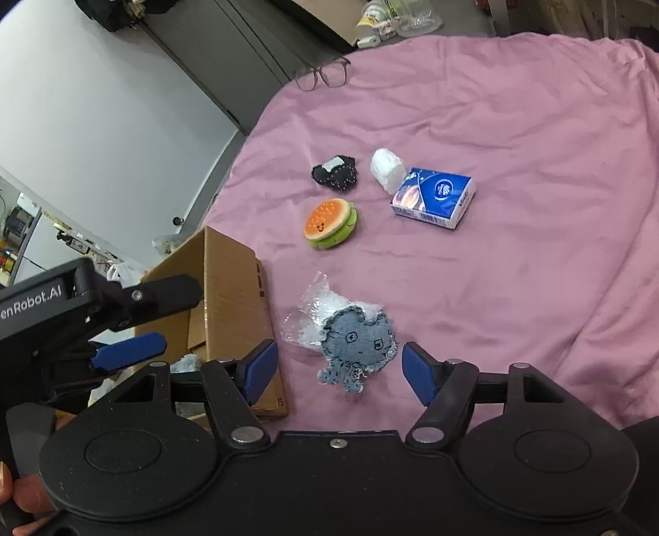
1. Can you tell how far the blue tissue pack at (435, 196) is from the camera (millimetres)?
roughly 270 mm
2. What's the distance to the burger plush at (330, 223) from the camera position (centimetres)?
roughly 31.4 cm
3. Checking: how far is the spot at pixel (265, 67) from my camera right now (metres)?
roughly 1.136 m
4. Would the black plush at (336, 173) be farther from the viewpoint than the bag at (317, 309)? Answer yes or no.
yes
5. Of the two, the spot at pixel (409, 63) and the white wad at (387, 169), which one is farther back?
the spot at pixel (409, 63)
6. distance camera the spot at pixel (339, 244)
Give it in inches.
roughly 13.2 in
